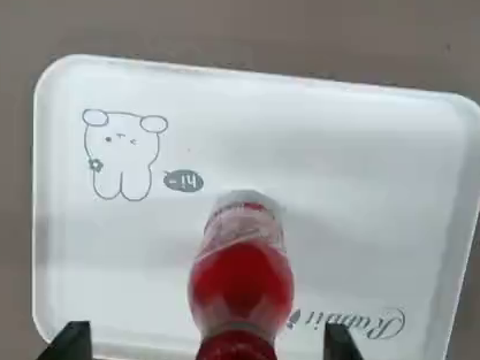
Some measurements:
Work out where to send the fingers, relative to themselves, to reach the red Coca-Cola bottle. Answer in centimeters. 1.0 cm right, then 0.5 cm up, then 2.8 cm forward
